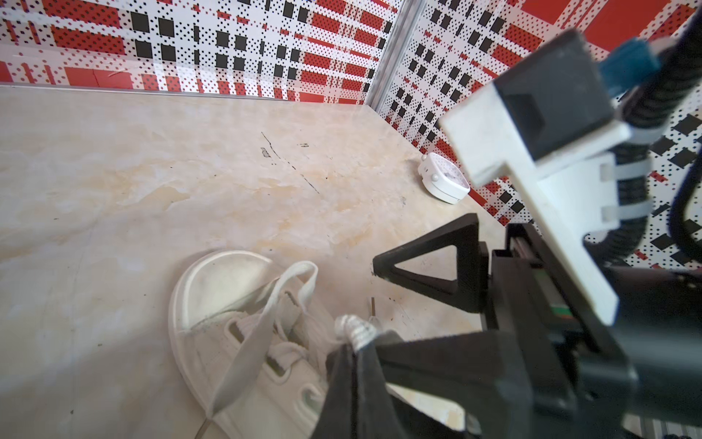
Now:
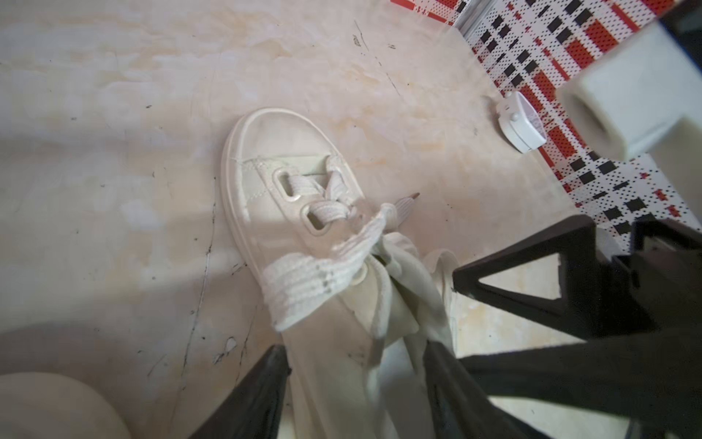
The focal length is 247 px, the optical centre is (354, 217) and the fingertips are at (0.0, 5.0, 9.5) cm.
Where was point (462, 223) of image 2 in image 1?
[408, 312]
